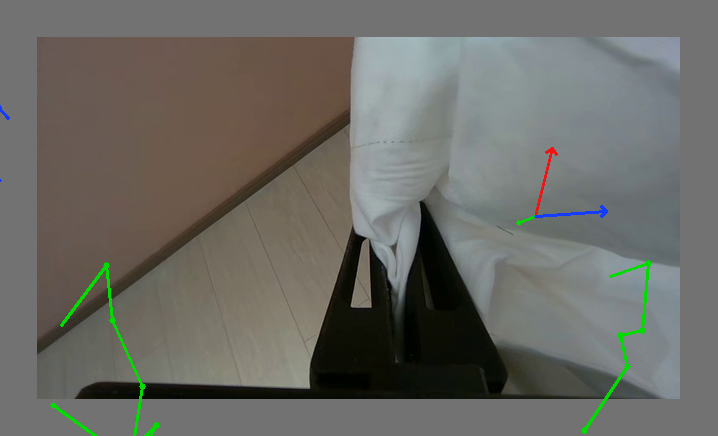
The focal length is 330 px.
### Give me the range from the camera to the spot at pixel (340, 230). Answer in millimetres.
Around 918 millimeters.

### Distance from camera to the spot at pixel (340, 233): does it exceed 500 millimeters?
Yes.

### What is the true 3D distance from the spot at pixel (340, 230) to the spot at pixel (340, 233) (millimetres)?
Roughly 8 millimeters.

